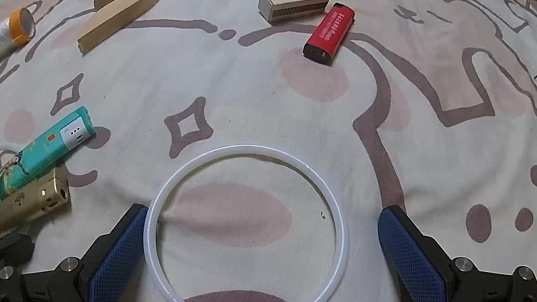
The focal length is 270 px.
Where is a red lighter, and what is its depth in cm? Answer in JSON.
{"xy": [323, 44], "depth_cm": 16.0}
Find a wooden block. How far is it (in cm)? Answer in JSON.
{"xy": [116, 15], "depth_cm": 17.5}
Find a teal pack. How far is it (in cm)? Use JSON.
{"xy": [42, 154], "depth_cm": 10.3}
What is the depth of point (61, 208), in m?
0.096
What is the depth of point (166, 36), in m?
0.174
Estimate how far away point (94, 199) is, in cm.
10.0
